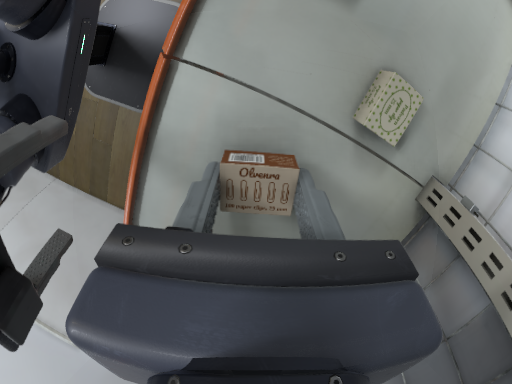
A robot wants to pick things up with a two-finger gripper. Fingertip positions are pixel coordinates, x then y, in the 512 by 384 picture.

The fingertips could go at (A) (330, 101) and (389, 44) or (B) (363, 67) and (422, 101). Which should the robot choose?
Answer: B

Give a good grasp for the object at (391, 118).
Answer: [[353, 132], [412, 82]]

